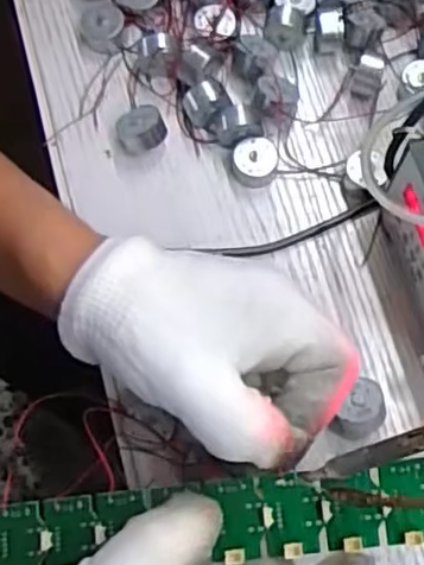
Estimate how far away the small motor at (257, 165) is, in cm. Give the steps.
Endpoints: (254, 136), (254, 188)
Physical size ≈ 2.7 cm
Size in the image = 188 - 136 = 52 px
Focal length ≈ 740 px
Depth = focal length * physical size / size in the image = 740 * 2.7 / 52 = 38.4 cm
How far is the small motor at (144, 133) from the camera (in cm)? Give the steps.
Endpoints: (117, 140), (162, 117)
Physical size ≈ 2.7 cm
Size in the image = sqrt((162 - 117)^2 + (140 - 117)^2) = 51 px
Depth = focal length * physical size / size in the image = 740 * 2.7 / 51 = 39.2 cm
